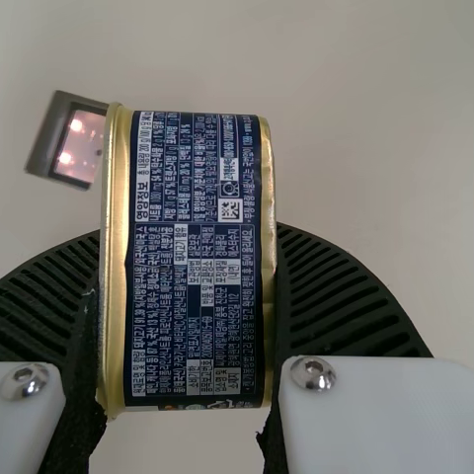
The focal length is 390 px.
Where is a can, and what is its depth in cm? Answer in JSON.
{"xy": [188, 259], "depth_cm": 10.4}
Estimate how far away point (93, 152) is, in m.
0.259
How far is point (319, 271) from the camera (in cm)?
10.5
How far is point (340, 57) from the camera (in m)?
0.243
